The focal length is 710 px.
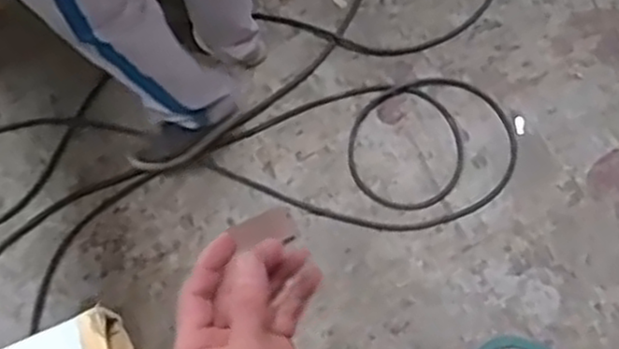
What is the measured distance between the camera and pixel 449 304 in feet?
4.666

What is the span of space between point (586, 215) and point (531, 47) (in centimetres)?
40.6

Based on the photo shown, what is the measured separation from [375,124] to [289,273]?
1119 millimetres

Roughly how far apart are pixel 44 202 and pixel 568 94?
1.167m

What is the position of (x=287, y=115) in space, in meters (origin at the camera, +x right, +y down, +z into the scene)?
(-0.047, -0.134, 1.633)

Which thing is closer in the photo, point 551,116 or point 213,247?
point 213,247

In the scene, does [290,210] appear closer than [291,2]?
Yes

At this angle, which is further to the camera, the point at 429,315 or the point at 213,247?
the point at 429,315

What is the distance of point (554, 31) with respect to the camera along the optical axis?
1559 millimetres

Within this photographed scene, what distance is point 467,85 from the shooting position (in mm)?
1573

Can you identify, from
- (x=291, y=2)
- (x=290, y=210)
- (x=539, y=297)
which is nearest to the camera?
(x=539, y=297)

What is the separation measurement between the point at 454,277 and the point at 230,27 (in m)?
0.698

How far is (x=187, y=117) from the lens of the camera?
57.83 inches

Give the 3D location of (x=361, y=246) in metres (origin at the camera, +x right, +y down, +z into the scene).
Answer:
(0.111, 0.151, 1.497)

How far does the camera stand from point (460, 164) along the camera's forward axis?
1520 millimetres

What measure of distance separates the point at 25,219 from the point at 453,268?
3.012ft

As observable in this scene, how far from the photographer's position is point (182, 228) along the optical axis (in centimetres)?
156.8

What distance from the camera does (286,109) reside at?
162.8cm

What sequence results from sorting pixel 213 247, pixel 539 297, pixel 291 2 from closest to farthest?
pixel 213 247 < pixel 539 297 < pixel 291 2

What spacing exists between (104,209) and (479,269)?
81.0 centimetres

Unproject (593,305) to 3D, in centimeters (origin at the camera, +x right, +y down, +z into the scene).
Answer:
(56.4, 26.3, 136.3)

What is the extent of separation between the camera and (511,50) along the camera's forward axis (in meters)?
1.568

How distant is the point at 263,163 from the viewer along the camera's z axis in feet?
5.208
